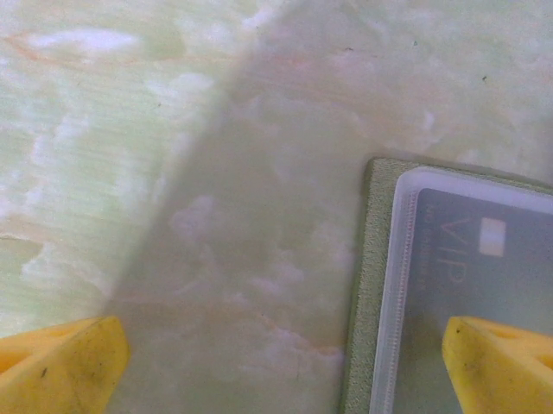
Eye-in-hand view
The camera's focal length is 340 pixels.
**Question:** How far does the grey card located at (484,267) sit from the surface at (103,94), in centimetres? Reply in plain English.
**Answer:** The Euclidean distance from the surface at (103,94) to the grey card located at (484,267) measures 12.9cm.

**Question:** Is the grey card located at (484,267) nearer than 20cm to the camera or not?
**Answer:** Yes.

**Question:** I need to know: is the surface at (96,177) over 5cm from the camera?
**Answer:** Yes.

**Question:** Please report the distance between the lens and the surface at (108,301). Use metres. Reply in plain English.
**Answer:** Relative to the camera, the surface at (108,301) sits at a depth of 0.094m.

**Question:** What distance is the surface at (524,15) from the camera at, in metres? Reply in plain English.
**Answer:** The estimated depth of the surface at (524,15) from the camera is 0.127m.

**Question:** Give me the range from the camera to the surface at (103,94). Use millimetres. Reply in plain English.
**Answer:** The camera is separated from the surface at (103,94) by 100mm.

